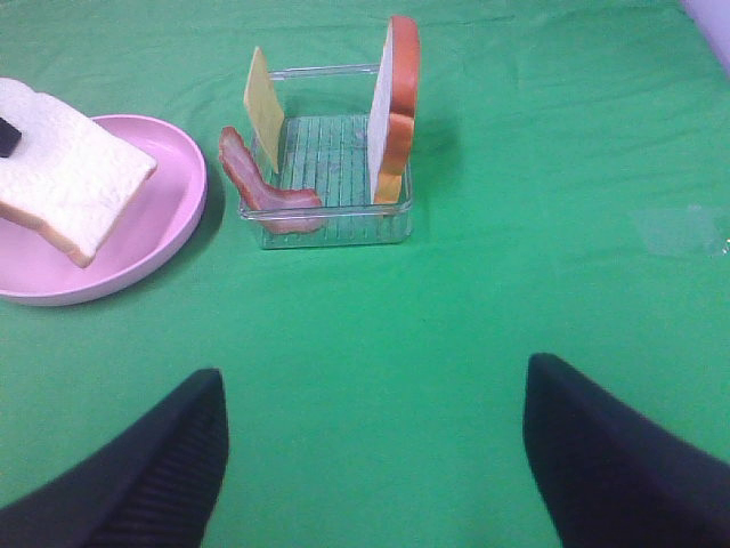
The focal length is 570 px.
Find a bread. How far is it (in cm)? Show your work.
Location: (72, 176)
Edges: (16, 221), (82, 115)
Size in the image = sqrt((82 - 16)**2 + (221 - 115)**2) = 125 px
True size ~ 9.4 cm
Depth = focal length * true size / size in the image = 570 * 9.4 / 125 = 42.9 cm
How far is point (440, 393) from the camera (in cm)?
37.0
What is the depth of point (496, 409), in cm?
36.1
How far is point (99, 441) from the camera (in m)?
0.365
